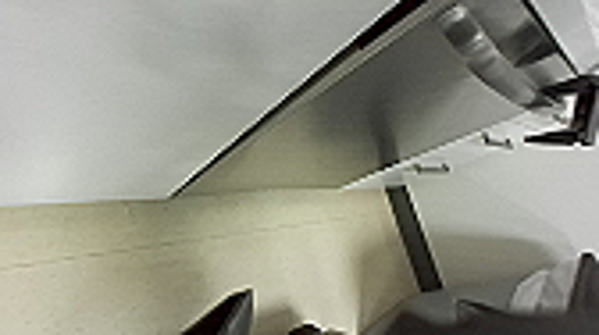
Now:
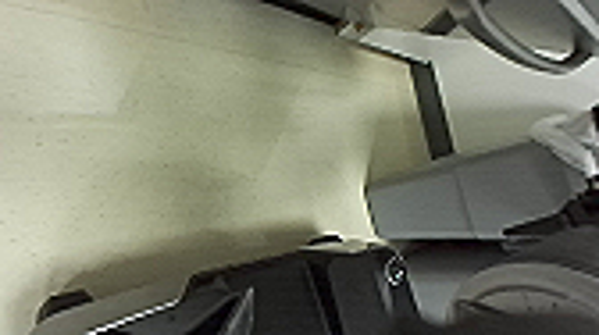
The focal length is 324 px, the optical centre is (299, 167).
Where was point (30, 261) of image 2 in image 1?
out of view
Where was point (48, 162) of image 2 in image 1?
[27, 293]
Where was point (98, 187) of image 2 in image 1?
[76, 311]
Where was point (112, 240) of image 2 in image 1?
out of view
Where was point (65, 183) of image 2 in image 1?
[44, 313]
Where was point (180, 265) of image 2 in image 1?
out of view
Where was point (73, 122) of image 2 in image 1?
[53, 249]
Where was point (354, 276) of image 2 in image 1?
out of view
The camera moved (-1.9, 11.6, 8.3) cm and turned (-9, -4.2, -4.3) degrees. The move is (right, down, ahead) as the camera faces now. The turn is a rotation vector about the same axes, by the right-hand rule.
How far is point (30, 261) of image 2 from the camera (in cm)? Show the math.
In image 1: out of view, so can't triangulate
Depth ~ 57.1 cm
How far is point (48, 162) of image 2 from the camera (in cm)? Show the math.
In image 1: (27, 293)
Lens distortion: small
Corrected for the turn = (27, 293) rotated by (9, 4.2, 4.3) degrees = (69, 215)
Shift in y = 215 - 162 = 53 px
Pixels from centre = 215 - 167 = 48 px
Depth = (focal length * move down - pixels from centre * move ahead) / shift = (324 * 11.6 - 48 * 8.3) / 53 = (3758.4 - 398.4) / 53 = 3360 / 53 = 63.4 cm
